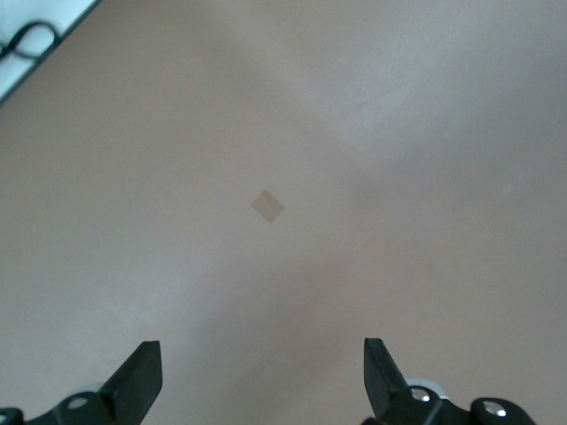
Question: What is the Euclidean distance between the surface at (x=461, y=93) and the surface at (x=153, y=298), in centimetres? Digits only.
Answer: 38.9

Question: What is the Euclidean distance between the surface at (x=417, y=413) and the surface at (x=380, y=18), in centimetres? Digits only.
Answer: 35.8

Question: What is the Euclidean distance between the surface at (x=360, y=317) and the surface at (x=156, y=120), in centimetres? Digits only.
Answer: 30.2

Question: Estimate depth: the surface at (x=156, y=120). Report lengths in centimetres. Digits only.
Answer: 36.6

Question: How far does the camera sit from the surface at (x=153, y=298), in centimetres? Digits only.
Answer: 38.0

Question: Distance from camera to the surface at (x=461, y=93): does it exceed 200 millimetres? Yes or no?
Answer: Yes

